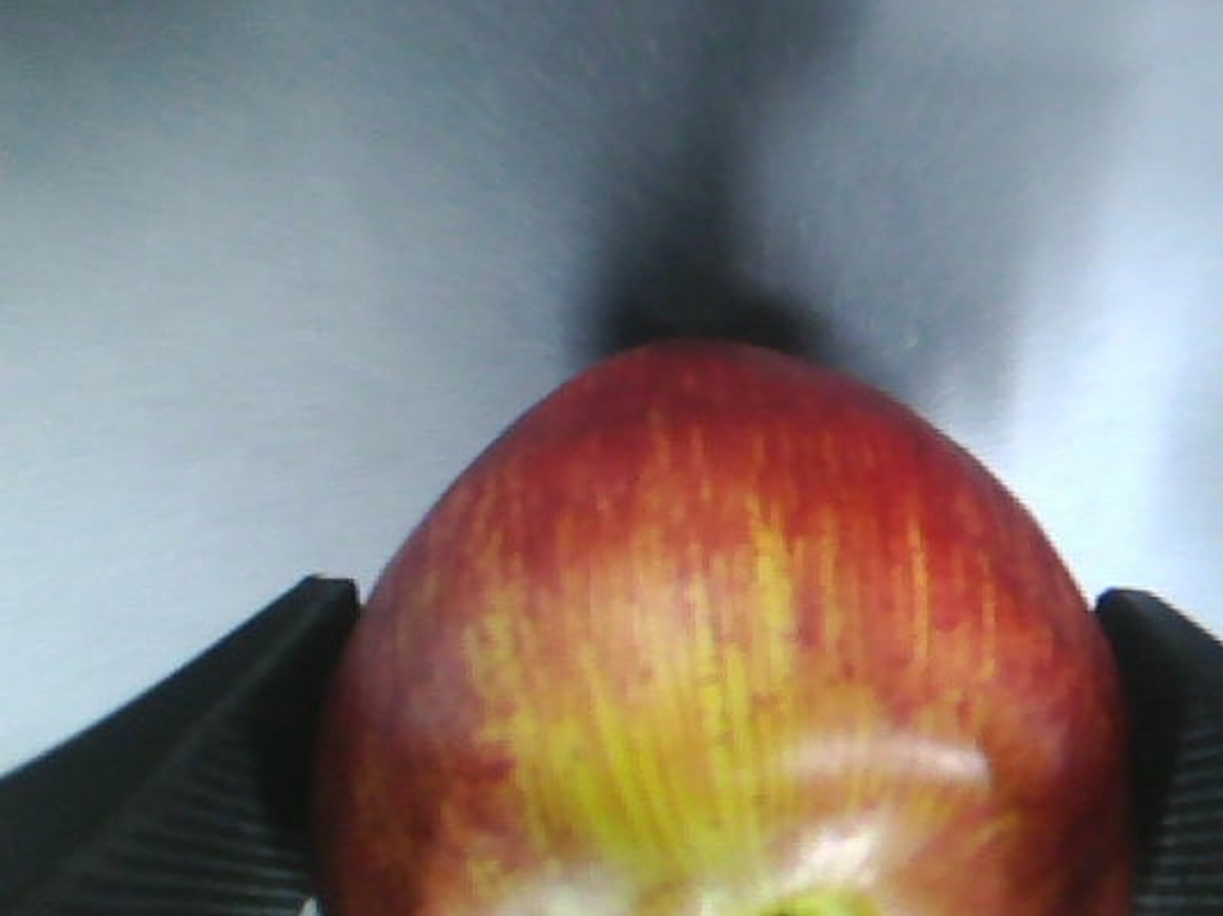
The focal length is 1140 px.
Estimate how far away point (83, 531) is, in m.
0.188
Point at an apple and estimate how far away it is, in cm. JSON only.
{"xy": [726, 682], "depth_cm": 8.6}
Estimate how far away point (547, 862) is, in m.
0.083
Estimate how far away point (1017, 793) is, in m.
0.089
